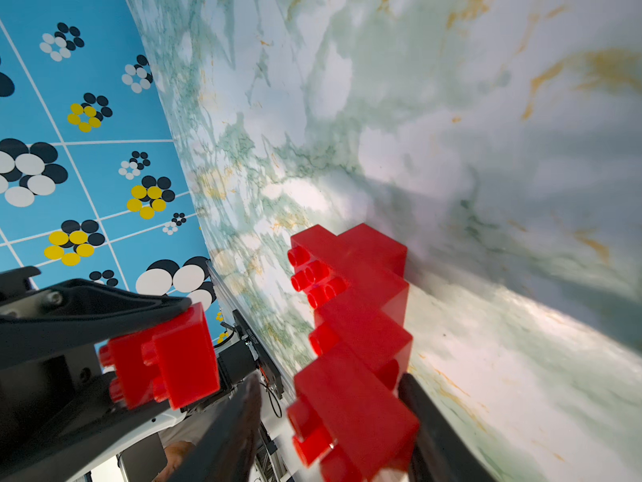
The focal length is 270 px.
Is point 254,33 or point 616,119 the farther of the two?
point 254,33

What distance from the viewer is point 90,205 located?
21.59 inches

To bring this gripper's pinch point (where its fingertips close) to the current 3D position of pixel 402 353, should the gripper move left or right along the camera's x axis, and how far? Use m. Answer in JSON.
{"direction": "right", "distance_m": 0.025}

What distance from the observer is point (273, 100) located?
177mm

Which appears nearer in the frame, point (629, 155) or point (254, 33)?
point (629, 155)

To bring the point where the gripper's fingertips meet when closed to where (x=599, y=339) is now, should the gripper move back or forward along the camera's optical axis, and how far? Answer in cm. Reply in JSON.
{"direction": "back", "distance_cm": 1.7}

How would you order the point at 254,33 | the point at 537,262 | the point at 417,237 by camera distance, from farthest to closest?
1. the point at 254,33
2. the point at 417,237
3. the point at 537,262

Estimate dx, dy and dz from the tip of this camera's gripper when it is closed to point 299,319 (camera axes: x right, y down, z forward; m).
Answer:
(-0.022, 0.025, 0.175)

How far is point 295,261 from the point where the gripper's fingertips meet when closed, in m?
0.057

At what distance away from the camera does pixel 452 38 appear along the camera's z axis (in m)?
0.083

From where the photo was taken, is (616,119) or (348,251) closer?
(616,119)

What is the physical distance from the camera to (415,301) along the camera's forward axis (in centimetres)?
13.3

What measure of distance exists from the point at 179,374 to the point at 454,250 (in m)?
0.123

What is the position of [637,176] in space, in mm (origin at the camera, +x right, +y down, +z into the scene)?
(74, -14, 62)

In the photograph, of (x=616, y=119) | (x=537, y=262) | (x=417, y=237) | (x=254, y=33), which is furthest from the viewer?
(x=254, y=33)

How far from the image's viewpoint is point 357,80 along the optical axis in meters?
0.117

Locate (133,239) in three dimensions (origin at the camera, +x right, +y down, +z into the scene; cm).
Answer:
(-42.2, -0.4, 60.5)

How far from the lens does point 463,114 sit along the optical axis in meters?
0.088

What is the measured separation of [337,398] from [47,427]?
14.5cm

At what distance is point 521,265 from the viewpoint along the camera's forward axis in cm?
8.9

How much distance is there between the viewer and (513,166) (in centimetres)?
8.1

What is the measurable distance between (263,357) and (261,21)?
43.2 centimetres

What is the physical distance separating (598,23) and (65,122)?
702mm

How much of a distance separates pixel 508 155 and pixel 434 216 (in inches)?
1.30

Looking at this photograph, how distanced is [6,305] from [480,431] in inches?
8.83

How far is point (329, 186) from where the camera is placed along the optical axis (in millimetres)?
158

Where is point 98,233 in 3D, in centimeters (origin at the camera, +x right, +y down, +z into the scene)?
(-47.1, -1.4, 57.0)
